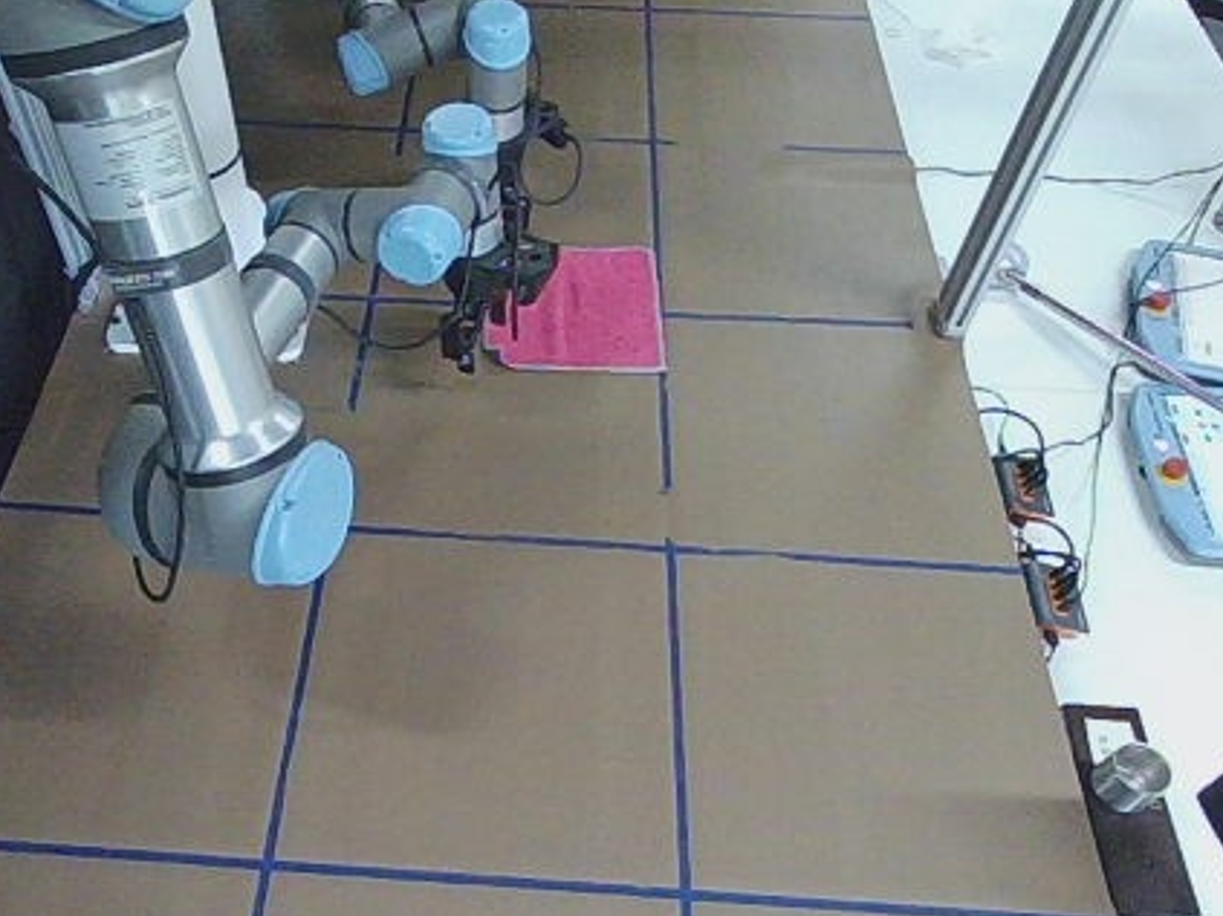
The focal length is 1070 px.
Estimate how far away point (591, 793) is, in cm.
106.2
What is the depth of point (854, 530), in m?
1.252
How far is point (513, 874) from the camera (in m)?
1.014
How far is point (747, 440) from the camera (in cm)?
133.0
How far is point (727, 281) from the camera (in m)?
1.499
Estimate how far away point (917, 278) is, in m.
1.502
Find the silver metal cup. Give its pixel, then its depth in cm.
(1131, 775), 108.4 cm
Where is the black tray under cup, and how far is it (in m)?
(1149, 874), 1.055 m
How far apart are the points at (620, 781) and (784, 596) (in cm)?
30.1
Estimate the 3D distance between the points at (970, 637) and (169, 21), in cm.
98.3
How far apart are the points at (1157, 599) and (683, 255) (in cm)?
76.0
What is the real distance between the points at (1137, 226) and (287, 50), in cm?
144.3
